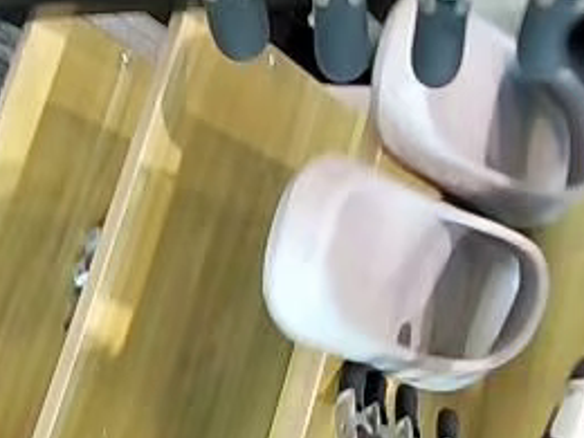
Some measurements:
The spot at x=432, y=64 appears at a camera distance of 164 millimeters.
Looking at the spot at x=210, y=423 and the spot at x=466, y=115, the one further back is the spot at x=210, y=423.
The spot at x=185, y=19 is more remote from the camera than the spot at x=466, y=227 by 115 millimeters.
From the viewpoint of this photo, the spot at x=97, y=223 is 640 millimeters away.
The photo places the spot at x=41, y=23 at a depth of 598 millimeters.
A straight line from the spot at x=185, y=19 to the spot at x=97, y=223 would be 231 millimeters long.
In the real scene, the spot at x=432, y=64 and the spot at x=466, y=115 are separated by 210 millimeters, point to point.
